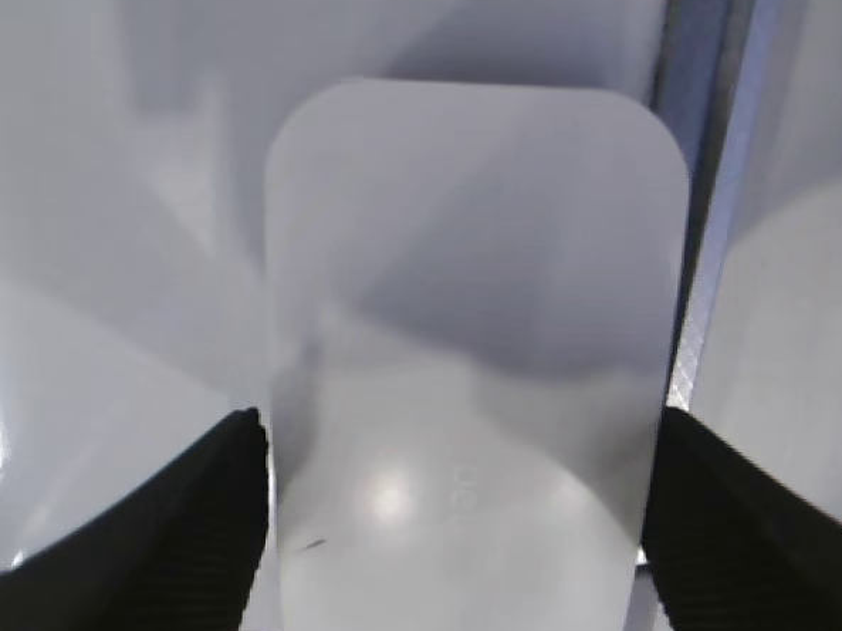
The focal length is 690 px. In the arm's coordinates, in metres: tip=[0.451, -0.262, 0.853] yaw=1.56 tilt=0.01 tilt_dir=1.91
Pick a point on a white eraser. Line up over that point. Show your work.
White eraser: at (469, 316)
Spot straight below the gripper: (451, 451)
Error right in the image ≈ 0.002 m
Error up in the image ≈ 0.029 m
Image right, in the arm's axes = (cos(yaw), sin(yaw)) = (cos(1.56), sin(1.56)) = (0.011, 1.000)
Image up, in the arm's axes = (-sin(yaw), cos(yaw)) = (-1.000, 0.011)
Move = error right × image right + error up × image up = 0.002 × (0.011, 1.000) + 0.029 × (-1.000, 0.011) = (-0.029, 0.002) m
Goal = tip + move = (0.451, -0.262) + (-0.029, 0.002) = (0.422, -0.260) m
Length of the move = √((-0.029)² + 0.002²) = 0.029 m
Already lined up (within 0.02 m)? 0.029 ≥ 0.02, so no
